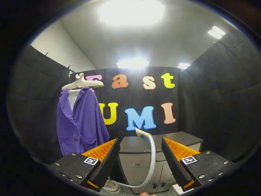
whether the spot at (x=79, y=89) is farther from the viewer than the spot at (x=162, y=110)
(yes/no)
No

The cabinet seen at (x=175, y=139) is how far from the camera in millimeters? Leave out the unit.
456

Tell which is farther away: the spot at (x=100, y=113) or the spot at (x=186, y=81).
spot at (x=186, y=81)

